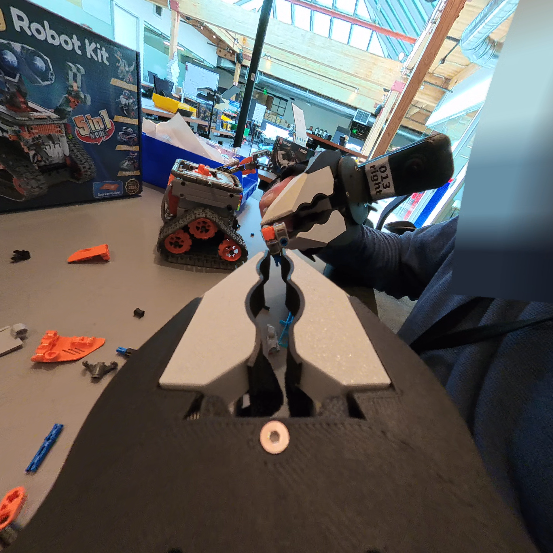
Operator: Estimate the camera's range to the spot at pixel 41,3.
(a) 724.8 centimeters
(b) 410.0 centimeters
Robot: (b) 410.0 centimeters
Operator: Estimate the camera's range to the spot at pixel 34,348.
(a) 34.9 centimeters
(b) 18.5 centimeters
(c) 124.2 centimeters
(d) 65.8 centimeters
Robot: (b) 18.5 centimeters
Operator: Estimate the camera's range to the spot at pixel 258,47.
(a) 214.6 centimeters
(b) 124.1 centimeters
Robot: (b) 124.1 centimeters
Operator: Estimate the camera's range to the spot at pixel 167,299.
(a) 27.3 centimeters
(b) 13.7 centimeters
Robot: (a) 27.3 centimeters
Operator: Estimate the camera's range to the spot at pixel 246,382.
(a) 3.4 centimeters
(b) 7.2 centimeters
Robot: (b) 7.2 centimeters
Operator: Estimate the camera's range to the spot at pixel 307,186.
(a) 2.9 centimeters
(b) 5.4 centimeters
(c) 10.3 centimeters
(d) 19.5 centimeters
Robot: (d) 19.5 centimeters
